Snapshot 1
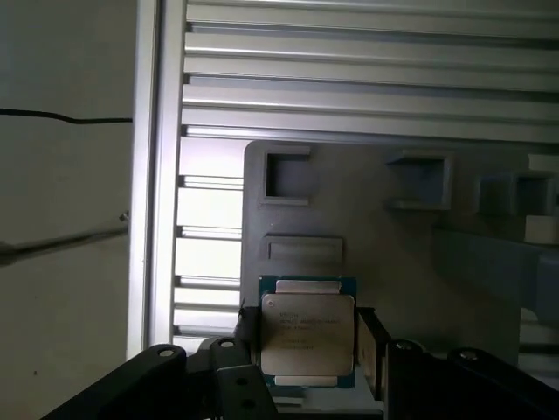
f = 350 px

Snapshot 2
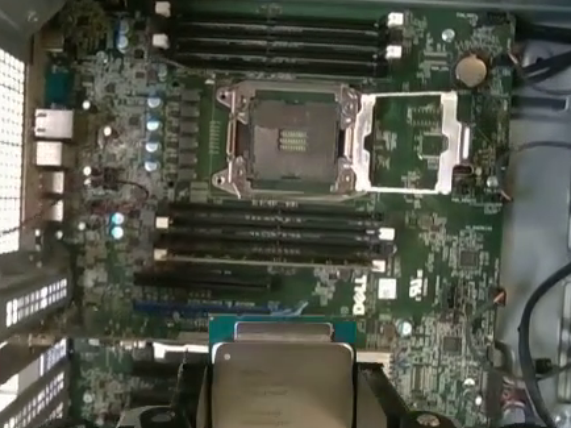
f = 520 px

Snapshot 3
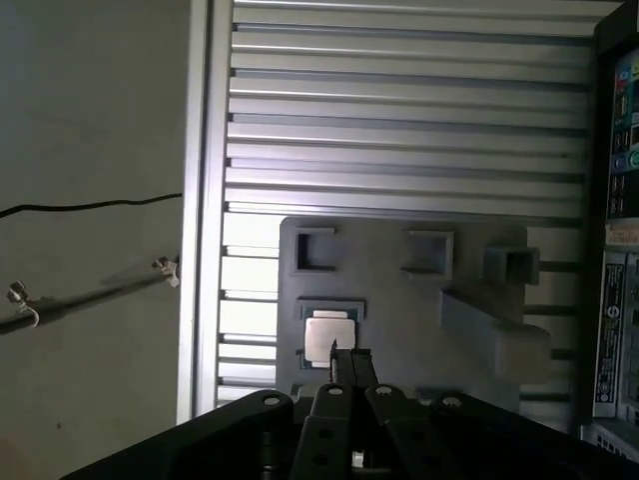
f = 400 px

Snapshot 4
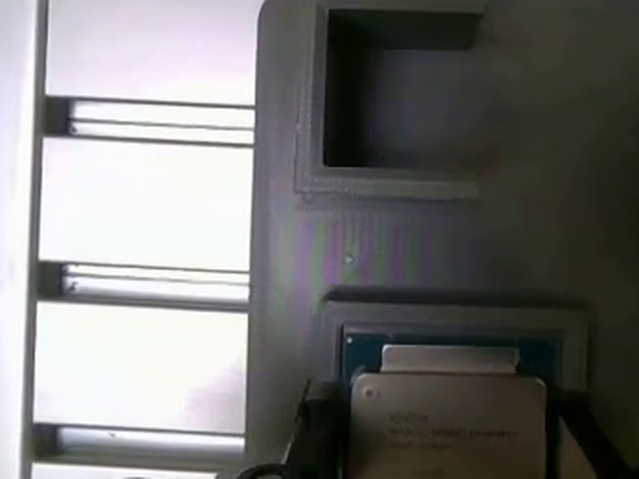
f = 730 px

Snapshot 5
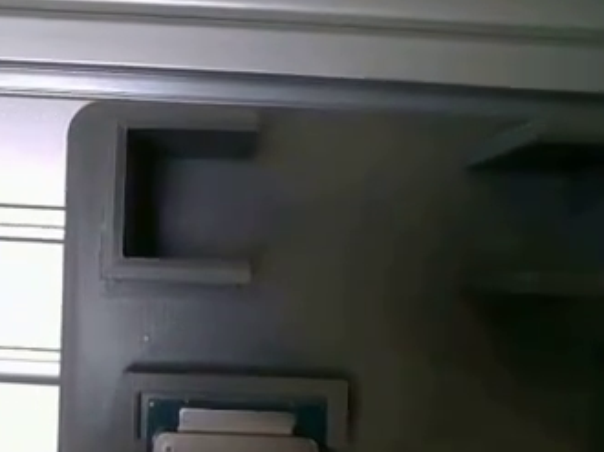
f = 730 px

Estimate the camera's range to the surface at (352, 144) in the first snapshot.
262 mm.

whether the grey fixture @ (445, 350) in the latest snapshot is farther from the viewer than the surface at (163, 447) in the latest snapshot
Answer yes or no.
Yes.

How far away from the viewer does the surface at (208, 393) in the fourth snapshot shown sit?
181 mm.

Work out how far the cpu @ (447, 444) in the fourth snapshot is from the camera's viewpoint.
156 mm.

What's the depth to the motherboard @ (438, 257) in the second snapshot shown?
359 mm.

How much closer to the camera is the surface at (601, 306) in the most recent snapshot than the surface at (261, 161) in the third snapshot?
145 mm.

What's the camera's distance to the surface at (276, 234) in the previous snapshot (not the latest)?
169 mm.

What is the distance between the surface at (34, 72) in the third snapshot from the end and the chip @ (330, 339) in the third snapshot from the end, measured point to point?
1368 mm.

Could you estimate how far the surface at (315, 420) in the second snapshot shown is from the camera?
158 mm.

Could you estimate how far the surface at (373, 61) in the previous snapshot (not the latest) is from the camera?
164 mm.

